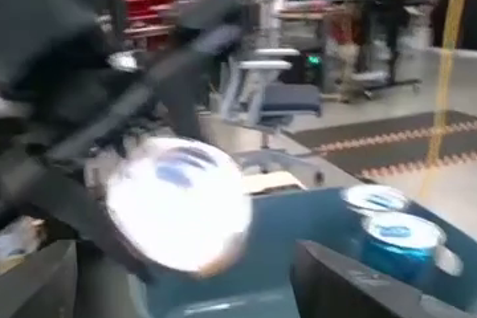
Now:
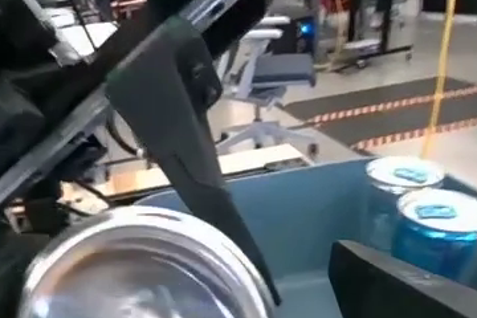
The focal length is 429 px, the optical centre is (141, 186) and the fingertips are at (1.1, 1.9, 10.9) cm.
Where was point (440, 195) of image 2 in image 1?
[401, 218]
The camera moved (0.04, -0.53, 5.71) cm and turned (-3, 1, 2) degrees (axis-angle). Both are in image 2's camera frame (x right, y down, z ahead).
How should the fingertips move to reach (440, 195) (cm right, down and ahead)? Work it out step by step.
Same point in image 1: (401, 218)
Lens distortion: small
Corrected for the turn = (401, 218) rotated by (3, -1, -2) degrees = (391, 186)
Parallax in x = 391 - 440 = -49 px
Pixels from centre = 391 - 141 = 250 px
Depth = (focal length × move right - pixels from centre × move ahead) / parallax = (429 × 0.04 - 250 × 5.71) / (-49) = (17.16 - 1427.5) / (-49) = -1410.34 / (-49) = 28.8 cm
Right of the camera ≈ 20.3 cm
Down from the camera ≈ 0.6 cm
From the fingertips = (right, down, depth) - fingertips = (20.3, 0.6, 28.8) - (1.1, 1.9, 10.9) = (19.2, -1.3, 17.9) cm
Between the fingers? no
